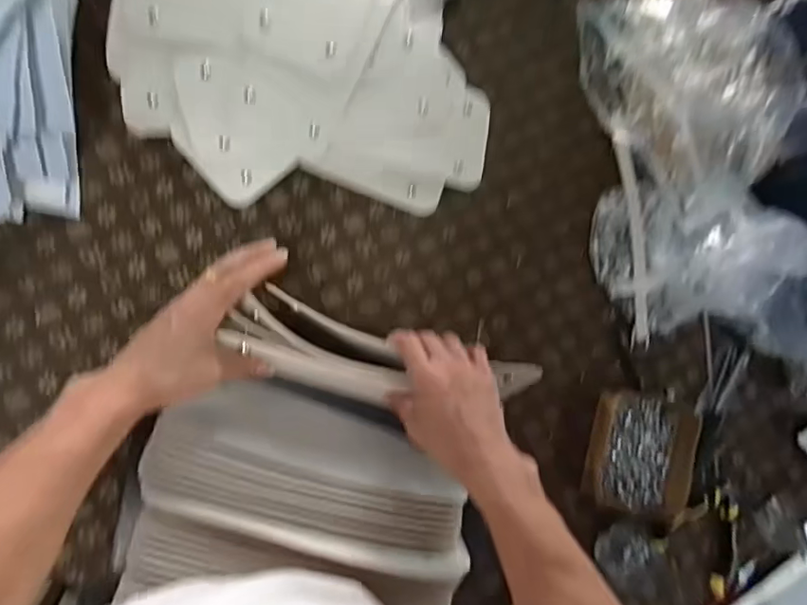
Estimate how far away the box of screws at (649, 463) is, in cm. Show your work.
Edges: (654, 395), (632, 517)
Actual size ≈ 15.7 cm
Apparent size = √((654 − 632)² + (517 − 395)²) = 124 px
Focal length ≈ 540 px
Depth = focal length × actual size / apparent size = 540 × 15.7 / 124 = 68.4 cm
